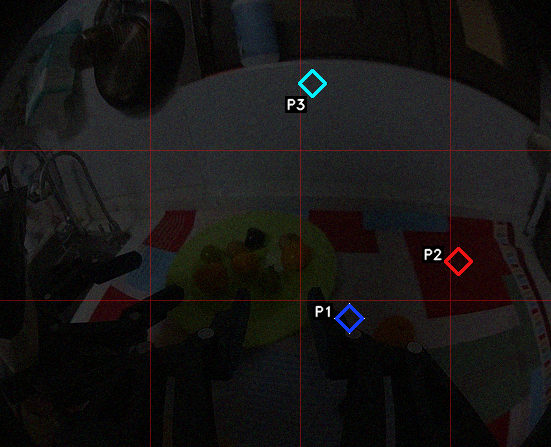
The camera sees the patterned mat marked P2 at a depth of 22.6 cm.
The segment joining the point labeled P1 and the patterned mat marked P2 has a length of 19.6 cm.
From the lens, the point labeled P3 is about 22.3 cm away.
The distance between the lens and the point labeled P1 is 20.4 cm.
